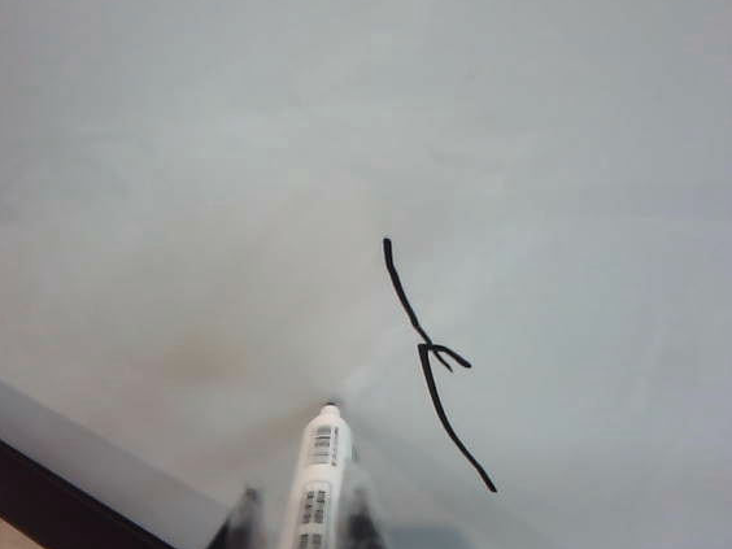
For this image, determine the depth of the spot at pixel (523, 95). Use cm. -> about 12.5 centimeters
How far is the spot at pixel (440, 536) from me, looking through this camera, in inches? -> about 8.0 inches
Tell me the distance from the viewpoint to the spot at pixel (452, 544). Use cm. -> about 20.3 centimeters
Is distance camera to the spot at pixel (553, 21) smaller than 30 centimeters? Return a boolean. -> true
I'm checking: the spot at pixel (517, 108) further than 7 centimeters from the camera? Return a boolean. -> true
